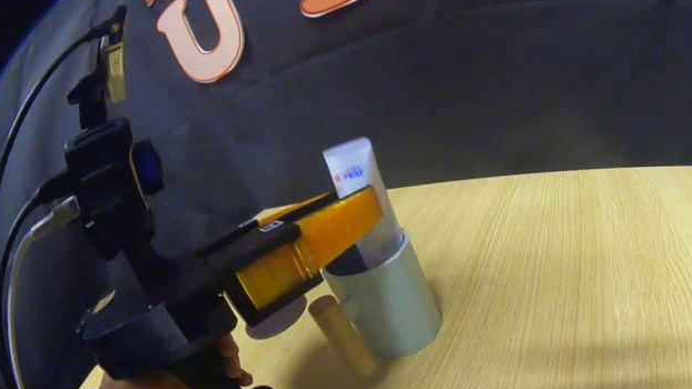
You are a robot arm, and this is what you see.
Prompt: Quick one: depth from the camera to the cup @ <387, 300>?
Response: around 0.276 m

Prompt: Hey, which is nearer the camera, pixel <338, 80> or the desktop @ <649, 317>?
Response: the desktop @ <649, 317>

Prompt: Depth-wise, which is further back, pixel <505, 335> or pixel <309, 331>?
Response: pixel <309, 331>

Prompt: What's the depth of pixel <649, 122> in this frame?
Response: around 0.387 m

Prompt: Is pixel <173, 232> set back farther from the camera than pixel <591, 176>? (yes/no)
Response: yes

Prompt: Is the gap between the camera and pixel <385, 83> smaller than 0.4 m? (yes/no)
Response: no

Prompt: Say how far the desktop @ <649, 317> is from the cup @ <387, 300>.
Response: around 0.227 m

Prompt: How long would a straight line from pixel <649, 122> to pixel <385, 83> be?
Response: around 0.435 m

